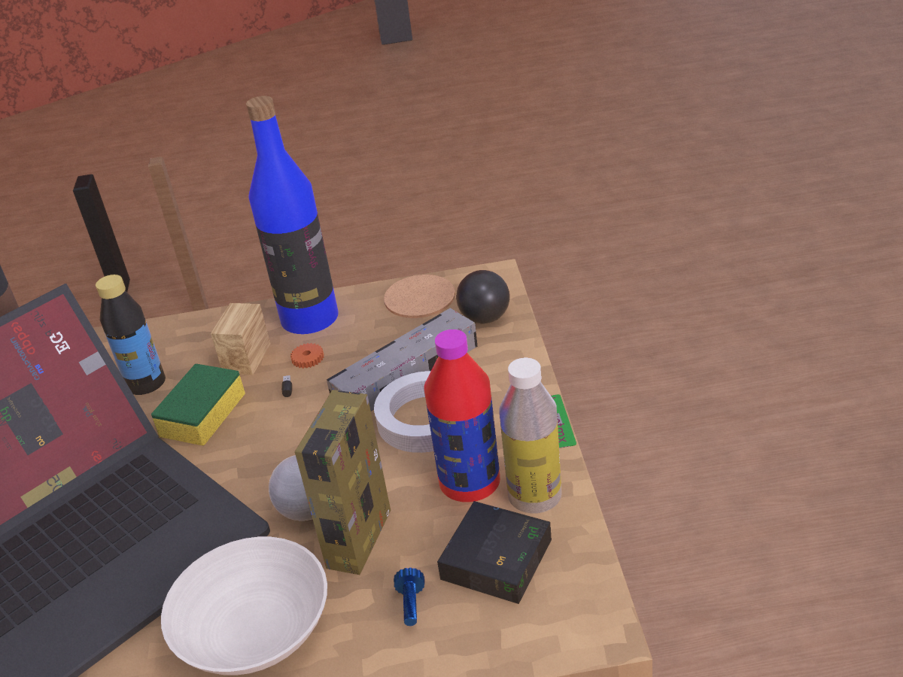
The bottle located at <289, 229> sits 4.0 feet from the camera.
Of the spot at pixel <770, 286> and the coaster located at <419, 295>, the more distant from the viewpoint is the spot at pixel <770, 286>.
Between the box located at <495, 551> and the plug located at <287, 387>, the lens is nearest to the box.
The spot at pixel <471, 261> appears at a camera distance of 9.0 feet.
